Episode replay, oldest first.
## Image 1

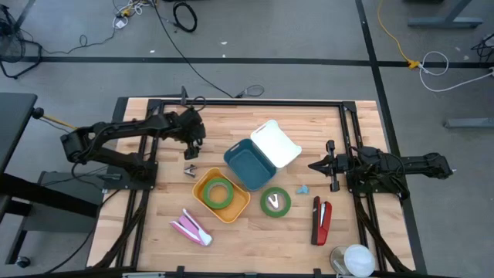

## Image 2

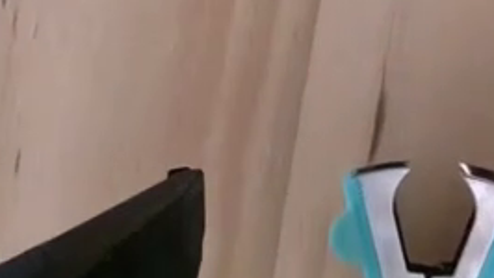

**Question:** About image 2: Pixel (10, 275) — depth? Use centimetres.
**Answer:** 7.3

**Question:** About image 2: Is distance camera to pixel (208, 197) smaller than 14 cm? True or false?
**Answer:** false

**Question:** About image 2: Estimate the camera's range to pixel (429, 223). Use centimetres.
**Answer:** 16.1

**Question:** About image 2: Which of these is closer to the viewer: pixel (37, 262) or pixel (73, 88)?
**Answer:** pixel (37, 262)

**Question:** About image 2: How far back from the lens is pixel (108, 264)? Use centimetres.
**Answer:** 7.6

